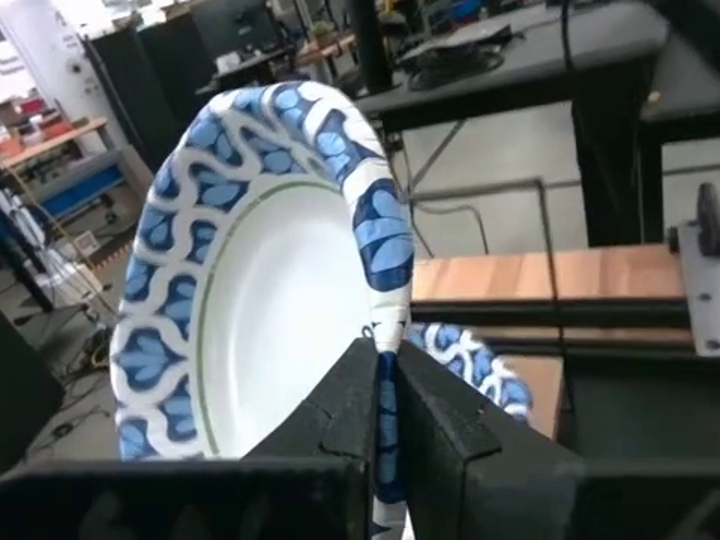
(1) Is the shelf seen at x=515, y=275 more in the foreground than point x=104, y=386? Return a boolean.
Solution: True
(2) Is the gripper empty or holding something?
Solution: The gripper is closed on the rim of a plate.
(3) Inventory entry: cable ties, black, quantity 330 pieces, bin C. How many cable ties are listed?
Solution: The entry lists 330 pieces.
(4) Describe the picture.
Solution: A black gripper holds a white plate with a blue patterned rim, with another similarly patterned item behind it, in a cluttered workshop or lab.
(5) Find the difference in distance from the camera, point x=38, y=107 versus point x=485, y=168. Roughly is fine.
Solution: 1.6 m
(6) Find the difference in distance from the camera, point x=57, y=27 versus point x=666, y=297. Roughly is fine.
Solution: 4.4 m
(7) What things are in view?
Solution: Patterned plates, gripper jaws, tables, cables, wooden boards
